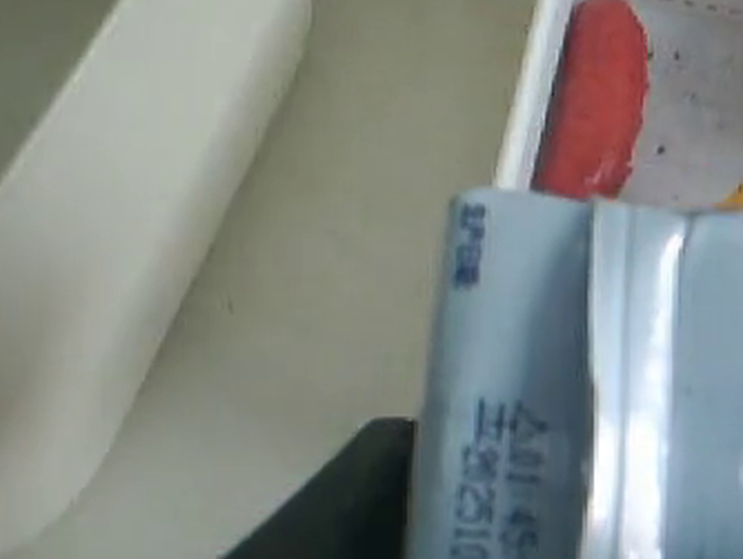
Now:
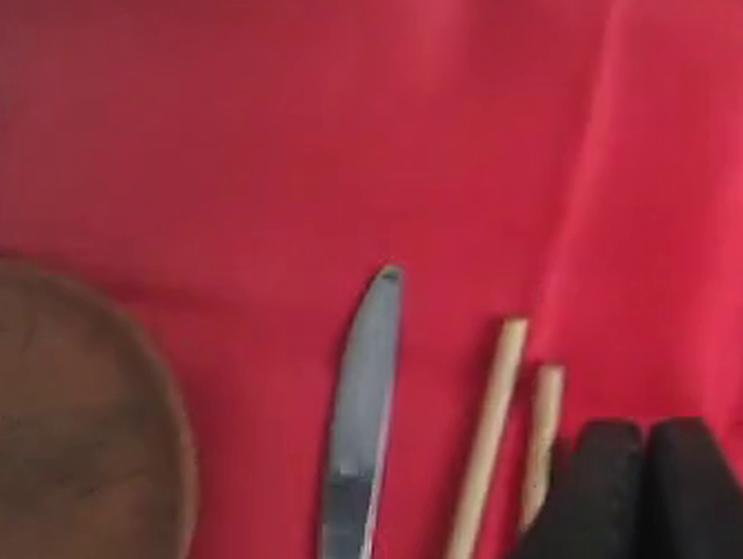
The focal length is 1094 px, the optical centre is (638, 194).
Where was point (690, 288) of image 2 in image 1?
out of view
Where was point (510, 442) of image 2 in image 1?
out of view
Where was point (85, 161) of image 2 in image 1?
out of view
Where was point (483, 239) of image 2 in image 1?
out of view
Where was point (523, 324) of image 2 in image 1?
out of view
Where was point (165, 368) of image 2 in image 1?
out of view
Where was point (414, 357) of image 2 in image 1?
out of view
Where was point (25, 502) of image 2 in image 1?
out of view
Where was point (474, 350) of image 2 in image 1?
out of view
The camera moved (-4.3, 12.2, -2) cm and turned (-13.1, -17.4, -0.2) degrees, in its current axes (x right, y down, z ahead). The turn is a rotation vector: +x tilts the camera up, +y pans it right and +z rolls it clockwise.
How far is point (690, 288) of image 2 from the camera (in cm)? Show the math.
In image 1: out of view, so can't triangulate
Estimated depth: about 31.7 cm
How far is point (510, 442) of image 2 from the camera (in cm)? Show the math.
In image 1: out of view, so can't triangulate
Estimated depth: about 31.0 cm
